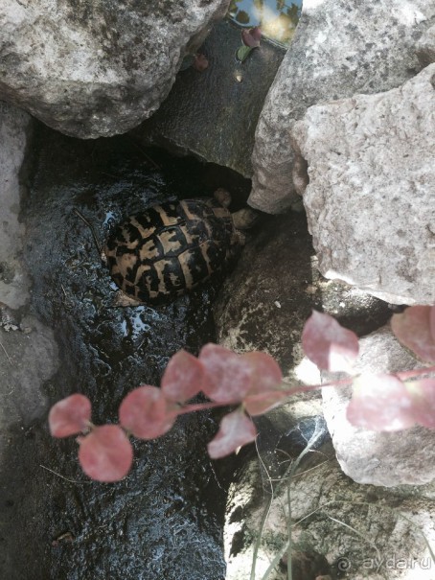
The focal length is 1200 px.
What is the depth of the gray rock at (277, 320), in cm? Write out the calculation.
Endpoints: (215, 300), (321, 414)
Actual size ≈ 14.9 cm
Size in the image = √((321 - 215)² + (414 - 300)²) = 156 px
Distance from the camera = focal length · actual size / size in the image = 1200 · 14.9 / 156 = 114.6 cm
